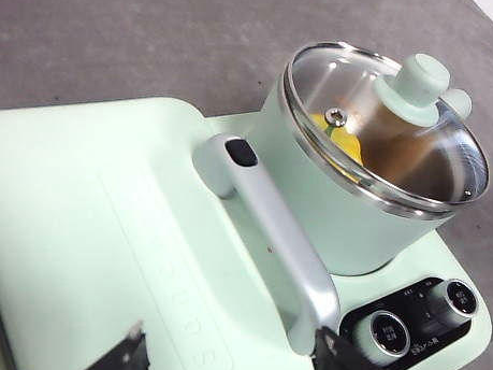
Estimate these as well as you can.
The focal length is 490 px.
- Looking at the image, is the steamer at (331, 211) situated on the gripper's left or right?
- Right
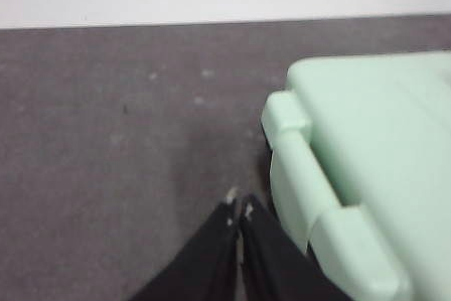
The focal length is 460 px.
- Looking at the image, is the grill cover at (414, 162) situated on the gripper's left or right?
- Right
